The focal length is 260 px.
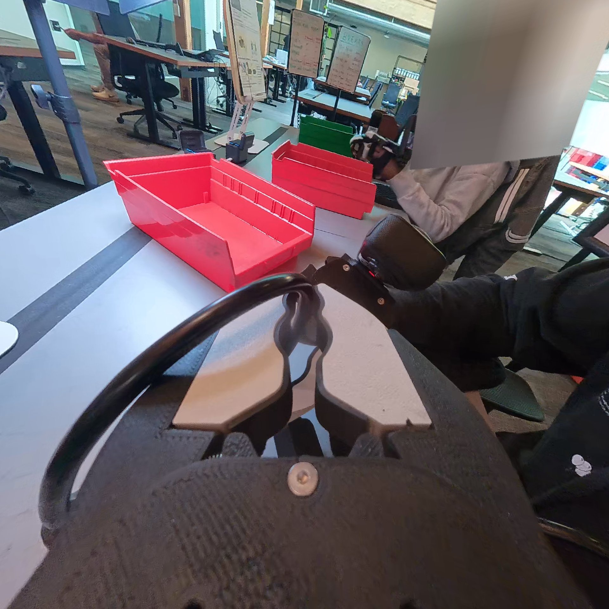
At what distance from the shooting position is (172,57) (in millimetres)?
2331

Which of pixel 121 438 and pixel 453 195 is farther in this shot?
pixel 453 195

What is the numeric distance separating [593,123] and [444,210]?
207.96 inches

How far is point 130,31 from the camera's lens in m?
2.645

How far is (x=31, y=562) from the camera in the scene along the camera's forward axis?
7.01 inches

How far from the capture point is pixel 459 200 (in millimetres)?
795

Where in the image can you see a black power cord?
(158, 343)

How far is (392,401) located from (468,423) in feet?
0.060

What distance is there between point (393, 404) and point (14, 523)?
298 mm

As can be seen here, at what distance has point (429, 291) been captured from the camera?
339mm

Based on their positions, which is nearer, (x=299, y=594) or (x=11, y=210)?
(x=299, y=594)

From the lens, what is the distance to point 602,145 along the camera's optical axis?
3.604m

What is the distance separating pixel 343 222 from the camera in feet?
2.277

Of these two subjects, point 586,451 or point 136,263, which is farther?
point 136,263

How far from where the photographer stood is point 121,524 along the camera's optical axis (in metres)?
0.044

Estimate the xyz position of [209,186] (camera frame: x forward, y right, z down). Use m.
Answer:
(0.579, -0.215, -0.267)

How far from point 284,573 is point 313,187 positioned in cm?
73.9

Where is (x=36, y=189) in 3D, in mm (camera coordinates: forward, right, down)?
(1688, -1772, -760)
